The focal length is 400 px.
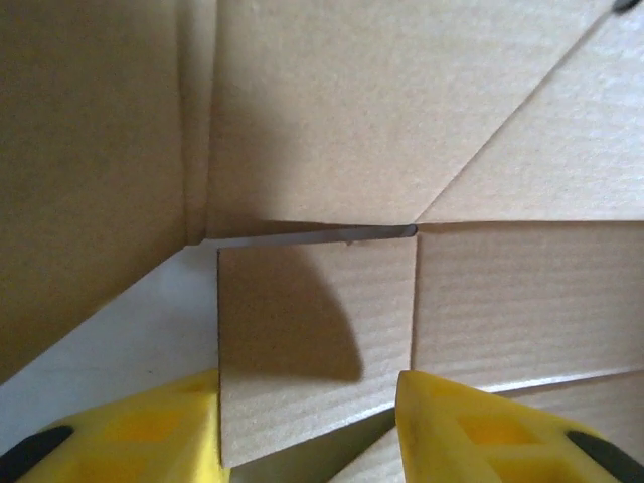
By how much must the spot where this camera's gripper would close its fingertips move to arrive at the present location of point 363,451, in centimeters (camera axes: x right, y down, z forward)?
(1.2, 2.2, 1.3)

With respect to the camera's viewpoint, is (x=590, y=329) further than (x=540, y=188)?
Yes

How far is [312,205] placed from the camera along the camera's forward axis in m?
0.079

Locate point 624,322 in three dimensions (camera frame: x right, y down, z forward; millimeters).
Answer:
(98, 25, 124)

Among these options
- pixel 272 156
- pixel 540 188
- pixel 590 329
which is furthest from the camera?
pixel 590 329

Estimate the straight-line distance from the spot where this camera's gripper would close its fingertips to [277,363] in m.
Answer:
0.017

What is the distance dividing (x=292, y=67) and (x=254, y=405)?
0.065 m

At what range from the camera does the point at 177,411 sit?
0.071m

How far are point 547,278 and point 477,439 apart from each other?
5.8 centimetres

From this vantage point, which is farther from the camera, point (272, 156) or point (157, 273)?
point (157, 273)

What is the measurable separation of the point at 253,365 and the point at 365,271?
0.031 meters

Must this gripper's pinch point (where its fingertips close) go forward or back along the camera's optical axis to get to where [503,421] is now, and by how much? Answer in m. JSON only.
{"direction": "back", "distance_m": 0.023}

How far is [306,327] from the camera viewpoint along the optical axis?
0.277ft

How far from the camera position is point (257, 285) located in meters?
0.078

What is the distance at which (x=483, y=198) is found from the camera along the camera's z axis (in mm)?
89

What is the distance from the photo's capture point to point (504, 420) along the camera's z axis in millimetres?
70

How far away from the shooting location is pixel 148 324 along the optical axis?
0.094m

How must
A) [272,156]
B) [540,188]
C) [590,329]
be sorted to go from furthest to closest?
[590,329] > [540,188] > [272,156]

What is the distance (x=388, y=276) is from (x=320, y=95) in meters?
0.047

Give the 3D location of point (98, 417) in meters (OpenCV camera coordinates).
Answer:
(-0.038, 0.030, 0.068)

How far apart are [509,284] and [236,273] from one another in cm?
7.4

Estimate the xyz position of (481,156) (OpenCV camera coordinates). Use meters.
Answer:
(0.032, -0.017, 0.076)

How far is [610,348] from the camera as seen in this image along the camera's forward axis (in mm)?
123

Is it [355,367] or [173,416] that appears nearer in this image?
[173,416]

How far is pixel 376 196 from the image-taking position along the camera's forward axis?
8.1 cm

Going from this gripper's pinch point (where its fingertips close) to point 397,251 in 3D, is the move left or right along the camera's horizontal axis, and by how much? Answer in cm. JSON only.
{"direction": "right", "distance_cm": 1.8}
